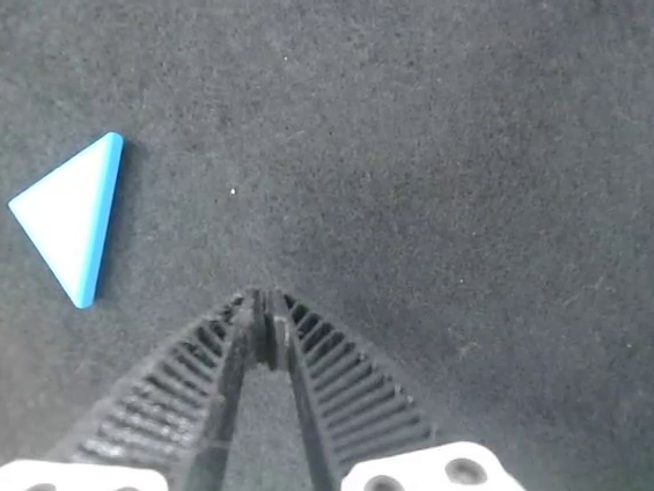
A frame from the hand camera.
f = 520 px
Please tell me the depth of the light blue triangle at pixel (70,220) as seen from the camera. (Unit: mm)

137 millimeters

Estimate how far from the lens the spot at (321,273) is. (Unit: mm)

143 millimeters

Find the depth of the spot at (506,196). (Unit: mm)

142 millimeters

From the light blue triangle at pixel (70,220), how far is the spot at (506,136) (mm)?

118 millimeters

